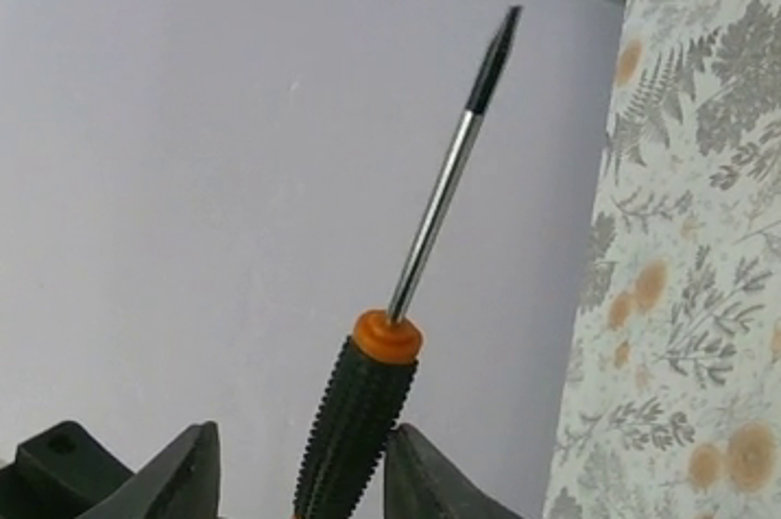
Q: Lateral shift needed to align the end effector with the large screwdriver at (367,391)?
A: Right 0.010 meters.
Q: Compute the depth of the large screwdriver at (367,391) in camera coordinates.
A: 0.132 meters.
